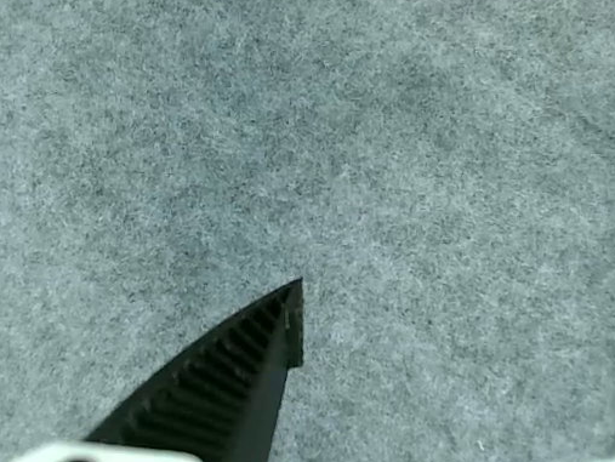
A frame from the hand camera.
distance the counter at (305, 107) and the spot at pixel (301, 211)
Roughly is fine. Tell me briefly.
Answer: approx 4cm
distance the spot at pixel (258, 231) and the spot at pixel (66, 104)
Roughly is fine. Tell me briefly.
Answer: approx 9cm
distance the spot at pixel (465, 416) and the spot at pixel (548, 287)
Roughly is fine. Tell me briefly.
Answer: approx 5cm
